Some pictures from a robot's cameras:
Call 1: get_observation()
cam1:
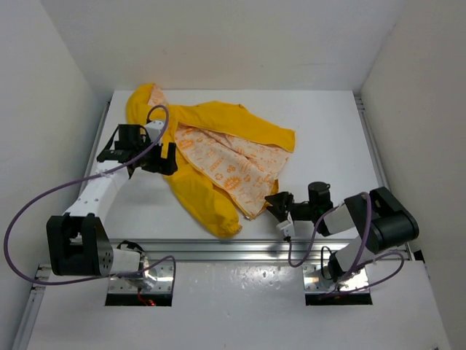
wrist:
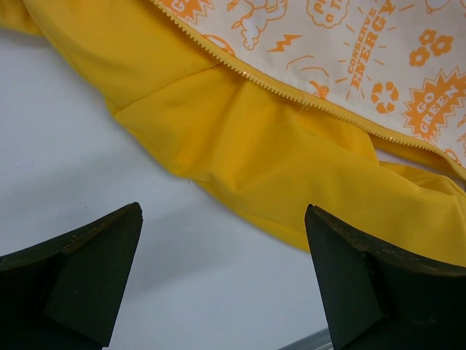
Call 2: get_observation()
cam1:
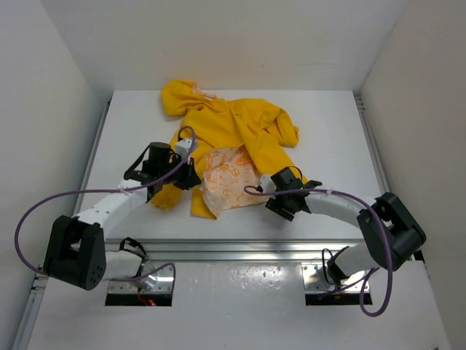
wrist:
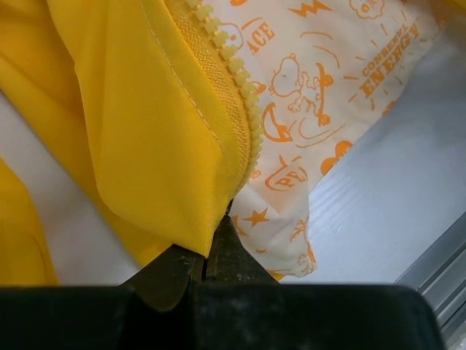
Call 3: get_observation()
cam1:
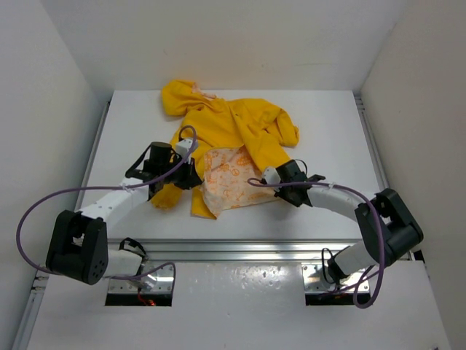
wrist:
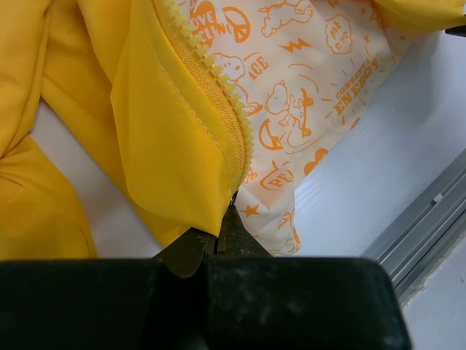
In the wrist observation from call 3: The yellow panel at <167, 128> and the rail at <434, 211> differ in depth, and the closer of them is the yellow panel.
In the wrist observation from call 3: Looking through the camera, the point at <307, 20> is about 26 centimetres away.
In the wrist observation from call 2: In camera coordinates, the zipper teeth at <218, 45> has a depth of 10 centimetres.
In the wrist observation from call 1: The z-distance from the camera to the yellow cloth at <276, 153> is 24 centimetres.
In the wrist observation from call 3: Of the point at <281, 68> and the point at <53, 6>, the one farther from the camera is the point at <281, 68>.
